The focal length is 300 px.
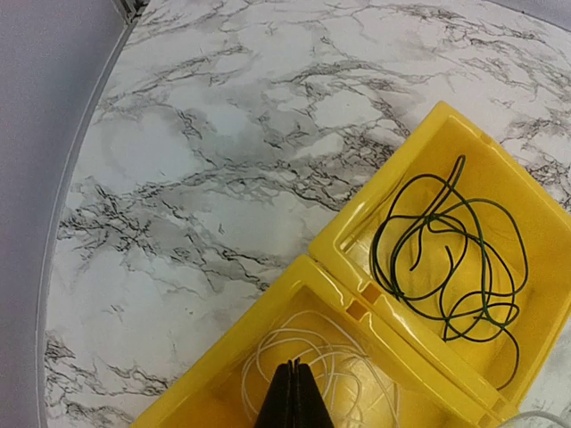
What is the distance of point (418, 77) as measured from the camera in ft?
0.828

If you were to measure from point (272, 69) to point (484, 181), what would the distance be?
20.9cm

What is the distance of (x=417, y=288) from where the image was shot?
0.634 ft

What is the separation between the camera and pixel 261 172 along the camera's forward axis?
0.231 metres

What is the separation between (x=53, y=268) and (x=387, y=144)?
1.053 ft

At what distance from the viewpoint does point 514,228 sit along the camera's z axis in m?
0.160

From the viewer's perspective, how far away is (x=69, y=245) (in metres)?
0.225

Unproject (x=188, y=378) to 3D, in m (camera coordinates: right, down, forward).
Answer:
(-0.046, 0.071, 0.117)

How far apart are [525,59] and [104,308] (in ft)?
1.720

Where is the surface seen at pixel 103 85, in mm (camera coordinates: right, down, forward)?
(-229, -165, 293)

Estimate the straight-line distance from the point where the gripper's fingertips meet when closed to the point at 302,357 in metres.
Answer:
0.100

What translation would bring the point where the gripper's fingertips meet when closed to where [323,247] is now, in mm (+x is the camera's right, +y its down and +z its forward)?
(13, -41, 38)

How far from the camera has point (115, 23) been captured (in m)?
0.352

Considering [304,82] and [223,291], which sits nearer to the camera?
[223,291]

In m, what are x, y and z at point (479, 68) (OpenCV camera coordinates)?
(0.205, -0.165, 0.255)

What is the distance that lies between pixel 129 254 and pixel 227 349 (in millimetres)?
144

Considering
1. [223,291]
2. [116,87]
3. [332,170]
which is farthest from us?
[116,87]

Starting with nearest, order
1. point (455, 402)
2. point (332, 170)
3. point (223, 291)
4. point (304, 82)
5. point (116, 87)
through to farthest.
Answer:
point (455, 402) < point (223, 291) < point (332, 170) < point (304, 82) < point (116, 87)

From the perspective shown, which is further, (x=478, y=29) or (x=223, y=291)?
(x=478, y=29)

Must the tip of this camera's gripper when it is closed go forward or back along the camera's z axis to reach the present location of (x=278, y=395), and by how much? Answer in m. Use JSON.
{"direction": "back", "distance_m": 0.022}

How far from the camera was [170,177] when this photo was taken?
0.774ft

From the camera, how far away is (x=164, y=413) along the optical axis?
0.111 meters

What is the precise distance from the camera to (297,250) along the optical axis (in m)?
0.211

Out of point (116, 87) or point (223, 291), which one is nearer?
point (223, 291)

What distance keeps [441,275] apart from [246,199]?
154 millimetres

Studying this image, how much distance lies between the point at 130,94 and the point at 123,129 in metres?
0.048

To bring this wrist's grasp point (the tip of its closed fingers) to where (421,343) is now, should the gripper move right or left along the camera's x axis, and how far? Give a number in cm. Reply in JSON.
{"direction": "right", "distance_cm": 5.6}
